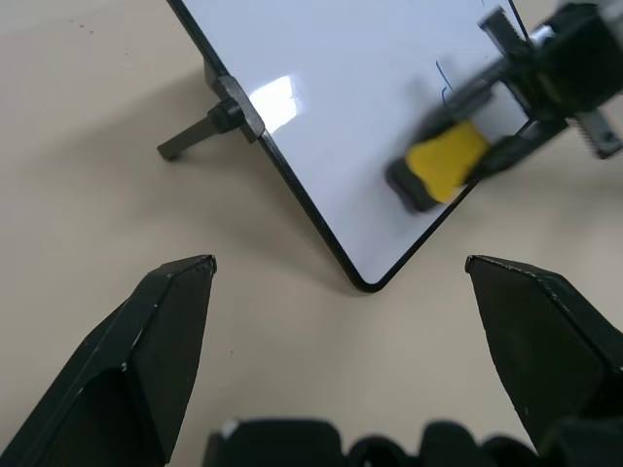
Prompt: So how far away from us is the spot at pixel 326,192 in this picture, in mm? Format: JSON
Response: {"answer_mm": 171}

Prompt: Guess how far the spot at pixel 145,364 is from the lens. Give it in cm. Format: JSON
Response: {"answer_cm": 6.2}

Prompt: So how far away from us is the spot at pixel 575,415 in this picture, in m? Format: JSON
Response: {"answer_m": 0.065}

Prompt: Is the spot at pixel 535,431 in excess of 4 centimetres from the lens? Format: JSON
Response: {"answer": true}

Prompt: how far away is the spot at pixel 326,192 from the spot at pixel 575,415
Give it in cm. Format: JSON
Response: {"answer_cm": 12.4}

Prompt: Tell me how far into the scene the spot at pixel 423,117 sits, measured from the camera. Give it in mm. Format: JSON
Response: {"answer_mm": 206}

